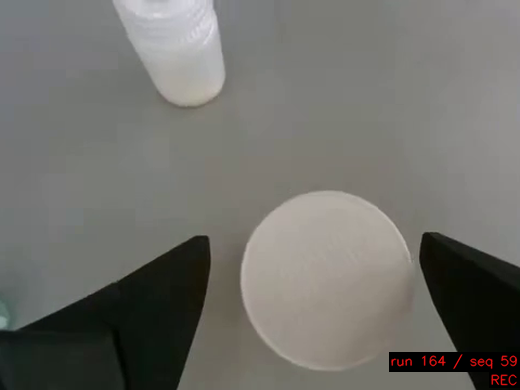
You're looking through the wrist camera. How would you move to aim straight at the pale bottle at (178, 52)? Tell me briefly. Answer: Shift it 2.0 inches to the left and 2.3 inches up.
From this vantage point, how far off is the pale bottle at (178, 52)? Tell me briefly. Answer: It's 5.0 inches away.
